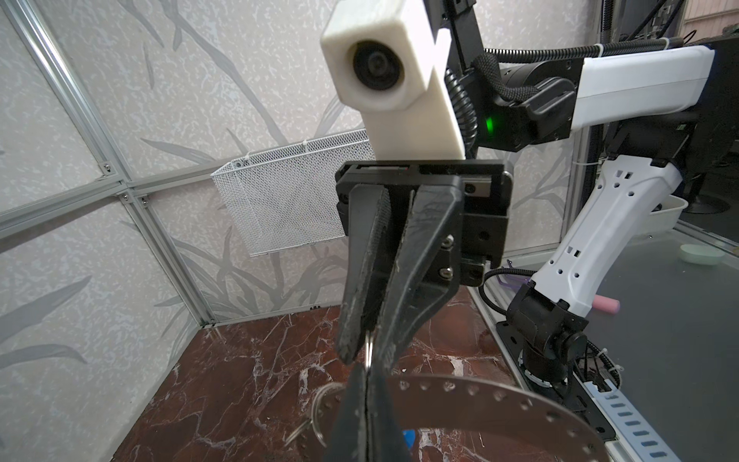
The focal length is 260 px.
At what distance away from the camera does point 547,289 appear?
0.355 meters

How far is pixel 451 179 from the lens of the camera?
0.128 meters

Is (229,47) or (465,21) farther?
(229,47)

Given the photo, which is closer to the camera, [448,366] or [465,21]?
[465,21]

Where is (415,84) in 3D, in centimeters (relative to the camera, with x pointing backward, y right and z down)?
(-8.9, 1.6, -4.7)

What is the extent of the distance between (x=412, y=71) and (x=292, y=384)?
551mm

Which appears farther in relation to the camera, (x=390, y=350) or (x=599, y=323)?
(x=599, y=323)

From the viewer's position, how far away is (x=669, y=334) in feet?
1.420

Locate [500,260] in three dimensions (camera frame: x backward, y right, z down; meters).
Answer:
(-0.147, 0.075, 0.016)

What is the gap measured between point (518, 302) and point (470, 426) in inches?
13.19

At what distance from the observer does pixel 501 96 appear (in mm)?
199

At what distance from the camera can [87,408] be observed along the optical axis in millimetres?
464

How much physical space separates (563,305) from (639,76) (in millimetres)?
245

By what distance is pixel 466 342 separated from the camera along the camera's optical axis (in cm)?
50.0

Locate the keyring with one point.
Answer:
[460,390]

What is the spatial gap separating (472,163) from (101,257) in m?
0.723

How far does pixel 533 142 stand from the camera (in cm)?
20.6

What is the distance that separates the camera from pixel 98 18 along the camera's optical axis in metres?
0.476
